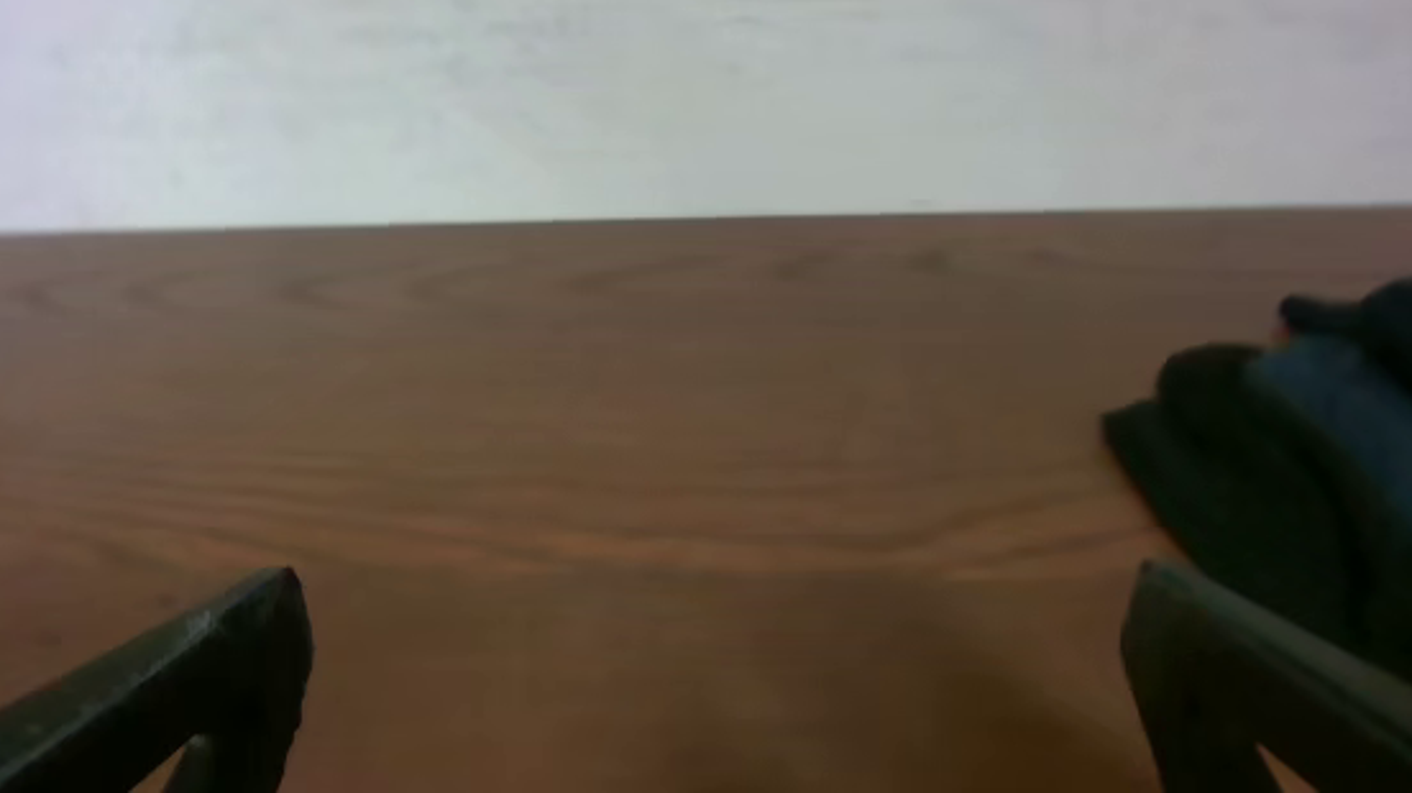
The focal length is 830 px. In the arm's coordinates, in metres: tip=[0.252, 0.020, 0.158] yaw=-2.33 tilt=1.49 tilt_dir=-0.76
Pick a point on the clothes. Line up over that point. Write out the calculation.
Clothes: pixel (1357, 487)
Where the gripper would land: below the image
Gap right in the image ≈ 0.238 m
Gap up in the image ≈ 0.182 m
Image right, in the arm's axes = (cos(yaw), sin(yaw)) = (cos(-2.33), sin(-2.33)) = (-0.688, -0.725)
Image up, in the arm's axes = (-sin(yaw), cos(yaw)) = (0.725, -0.688)
Move = gap right × image right + gap up × image up = 0.238 × (-0.688, -0.725) + 0.182 × (0.725, -0.688) = (-0.032, -0.298) m
Goal = tip + move = (0.252, 0.020) + (-0.032, -0.298) = (0.220, -0.278) m
Distance to move = √((-0.032)² + (-0.298)²) = 0.300 m
Already lined up (within 0.02 m)? 0.300 ≥ 0.02, so no
